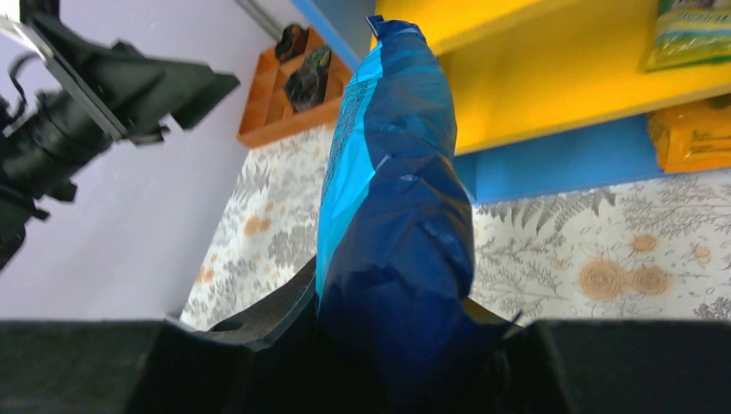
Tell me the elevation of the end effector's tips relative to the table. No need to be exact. The fingertips are 336 millimeters off the table.
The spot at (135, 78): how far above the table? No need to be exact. Relative to the table, the height of the spot at (135, 78) is 375 millimeters.
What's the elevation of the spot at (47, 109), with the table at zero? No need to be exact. Measured up from the table, the spot at (47, 109) is at 400 millimeters.
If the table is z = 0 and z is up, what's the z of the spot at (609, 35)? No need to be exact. The spot at (609, 35) is 140 millimeters above the table.
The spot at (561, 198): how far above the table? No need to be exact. The spot at (561, 198) is 0 millimeters above the table.
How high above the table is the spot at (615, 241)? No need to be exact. Relative to the table, the height of the spot at (615, 241) is 0 millimeters.
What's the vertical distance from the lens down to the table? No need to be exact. The camera is 456 millimeters above the table.
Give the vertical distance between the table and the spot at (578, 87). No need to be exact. Measured up from the table, the spot at (578, 87) is at 140 millimeters.
